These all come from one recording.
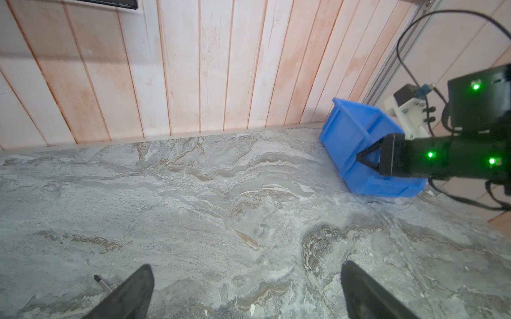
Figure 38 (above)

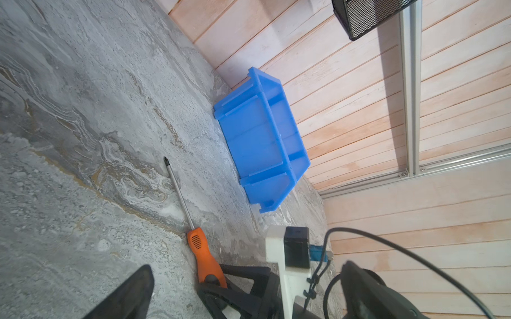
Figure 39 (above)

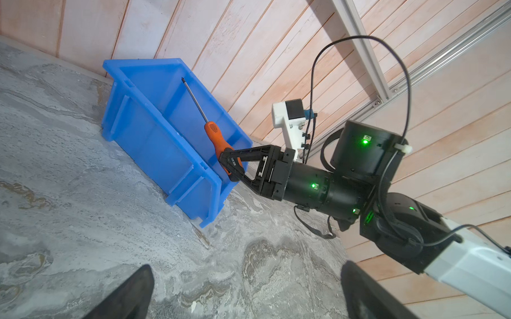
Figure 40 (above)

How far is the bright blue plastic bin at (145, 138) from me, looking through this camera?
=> ~264 millimeters
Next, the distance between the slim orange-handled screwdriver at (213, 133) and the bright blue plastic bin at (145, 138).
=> ~95 millimeters
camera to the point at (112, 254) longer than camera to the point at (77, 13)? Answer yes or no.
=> no
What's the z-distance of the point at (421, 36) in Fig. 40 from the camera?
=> ~574 millimeters
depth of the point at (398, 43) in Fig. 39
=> ~450 millimeters
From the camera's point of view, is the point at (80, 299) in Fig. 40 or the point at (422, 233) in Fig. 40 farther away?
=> the point at (422, 233) in Fig. 40
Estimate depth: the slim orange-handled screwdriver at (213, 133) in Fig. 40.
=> ~284 millimeters
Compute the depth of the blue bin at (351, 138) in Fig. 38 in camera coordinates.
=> ~451 millimeters
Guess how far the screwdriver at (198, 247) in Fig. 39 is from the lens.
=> ~233 millimeters
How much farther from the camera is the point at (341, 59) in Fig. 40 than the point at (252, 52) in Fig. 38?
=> 94 millimeters
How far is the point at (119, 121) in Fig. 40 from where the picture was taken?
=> ~261 millimeters
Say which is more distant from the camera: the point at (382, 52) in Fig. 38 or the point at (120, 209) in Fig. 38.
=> the point at (382, 52) in Fig. 38
